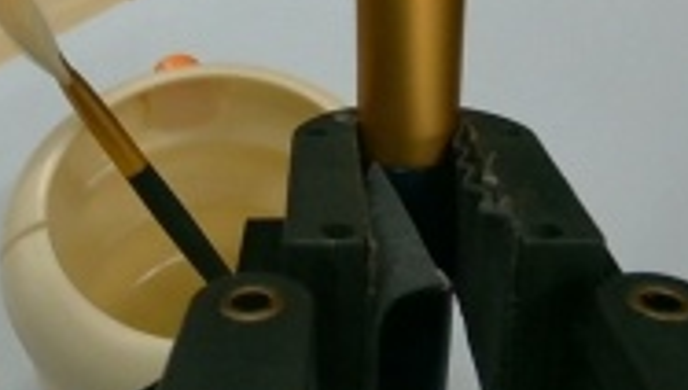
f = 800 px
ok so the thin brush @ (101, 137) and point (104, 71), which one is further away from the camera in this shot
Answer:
I think point (104, 71).
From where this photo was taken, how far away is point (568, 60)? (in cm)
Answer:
37.7 cm or so.
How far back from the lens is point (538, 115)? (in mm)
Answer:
Somewhere near 353 mm.
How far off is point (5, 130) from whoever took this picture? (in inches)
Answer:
The camera is 12.5 in from point (5, 130).
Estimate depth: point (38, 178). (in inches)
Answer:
It's roughly 7.4 in from the lens.
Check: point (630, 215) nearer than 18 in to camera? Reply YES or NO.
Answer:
YES
